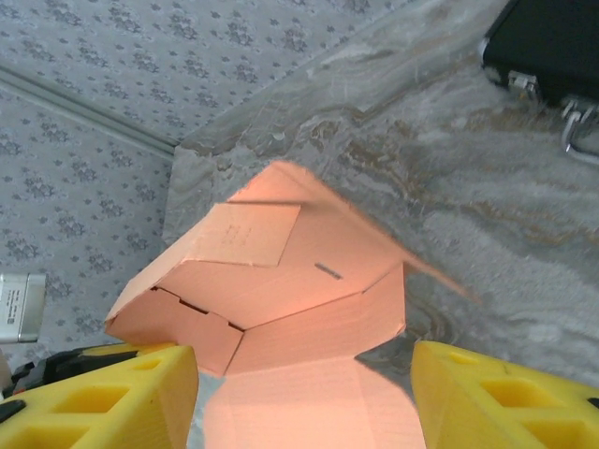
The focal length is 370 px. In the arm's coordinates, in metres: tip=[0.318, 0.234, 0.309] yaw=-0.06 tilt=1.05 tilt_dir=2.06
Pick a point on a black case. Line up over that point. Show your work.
Black case: pixel (539, 49)
Spot straight below the gripper: (547, 366)
Offset right in the picture ~ 0.066 m, ignoring height (the point only appears left of the landing spot because of the viewpoint)
Offset up in the picture ~ 0.242 m
Picture right, in the arm's axes = (cos(yaw), sin(yaw)) = (cos(-0.06), sin(-0.06)) = (0.998, -0.060)
Picture up, in the arm's axes = (-sin(yaw), cos(yaw)) = (0.060, 0.998)
Move = offset right * picture right + offset up * picture up = 0.066 * (0.998, -0.060) + 0.242 * (0.060, 0.998) = (0.080, 0.238) m
Goal = tip + move = (0.318, 0.234) + (0.080, 0.238) = (0.398, 0.472) m
Length of the move = sqrt(0.080**2 + 0.238**2) = 0.251 m
Already lined up (within 0.02 m)? 0.251 >= 0.02, so no
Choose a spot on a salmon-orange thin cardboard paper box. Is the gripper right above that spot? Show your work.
Salmon-orange thin cardboard paper box: pixel (282, 285)
Spot straight below the gripper: (547, 366)
Offset right in the picture ~ -0.094 m
Offset up in the picture ~ 0.050 m
Picture right, in the arm's axes = (cos(yaw), sin(yaw)) = (cos(-0.06), sin(-0.06)) = (0.998, -0.060)
Picture up, in the arm's axes = (-sin(yaw), cos(yaw)) = (0.060, 0.998)
Move = offset right * picture right + offset up * picture up = -0.094 * (0.998, -0.060) + 0.050 * (0.060, 0.998) = (-0.091, 0.056) m
Goal = tip + move = (0.318, 0.234) + (-0.091, 0.056) = (0.227, 0.290) m
Length of the move = sqrt((-0.091)**2 + 0.056**2) = 0.107 m
Lined up (within 0.02 m)? 0.107 >= 0.02, so no
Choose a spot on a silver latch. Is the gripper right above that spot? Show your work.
Silver latch: pixel (522, 84)
Spot straight below the gripper: (547, 366)
Offset right in the picture ~ 0.046 m, ignoring height (the point only appears left of the landing spot because of the viewpoint)
Offset up in the picture ~ 0.232 m
Picture right, in the arm's axes = (cos(yaw), sin(yaw)) = (cos(-0.06), sin(-0.06)) = (0.998, -0.060)
Picture up, in the arm's axes = (-sin(yaw), cos(yaw)) = (0.060, 0.998)
Move = offset right * picture right + offset up * picture up = 0.046 * (0.998, -0.060) + 0.232 * (0.060, 0.998) = (0.060, 0.229) m
Goal = tip + move = (0.318, 0.234) + (0.060, 0.229) = (0.378, 0.463) m
Length of the move = sqrt(0.060**2 + 0.229**2) = 0.237 m
Lined up (within 0.02 m)? 0.237 >= 0.02, so no
